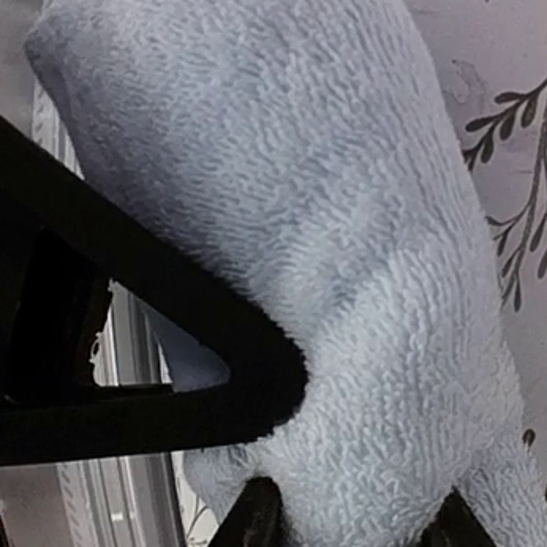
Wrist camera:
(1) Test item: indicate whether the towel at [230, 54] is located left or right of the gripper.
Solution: Left
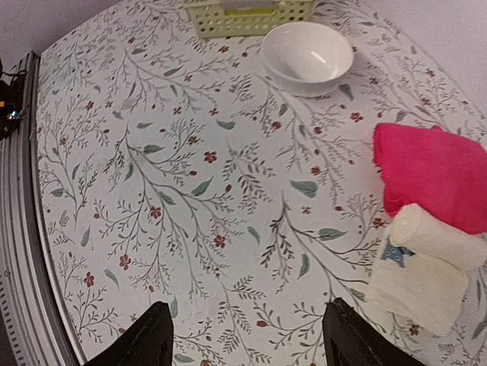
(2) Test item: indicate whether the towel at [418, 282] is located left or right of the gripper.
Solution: Right
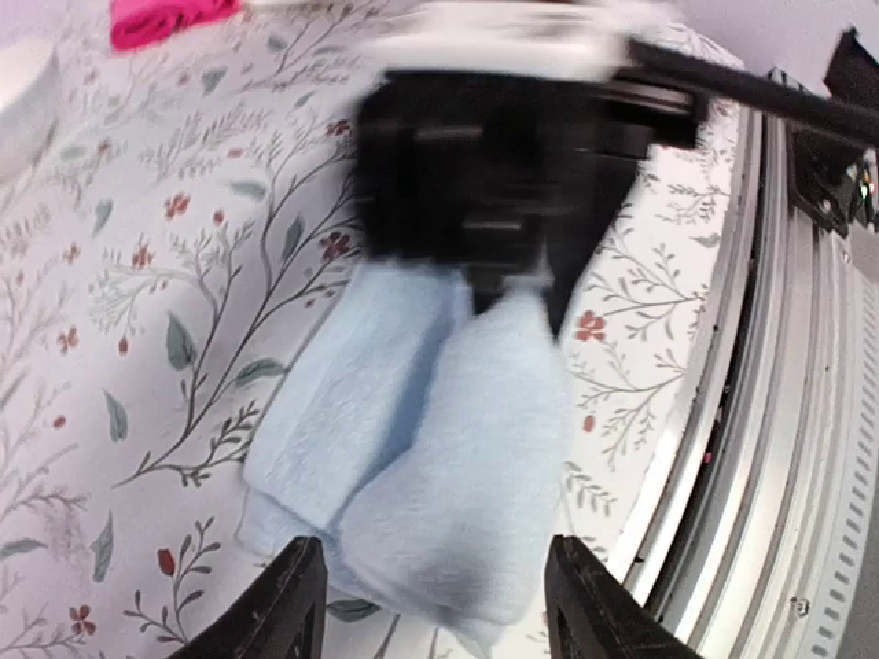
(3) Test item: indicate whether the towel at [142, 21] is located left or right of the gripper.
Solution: Left
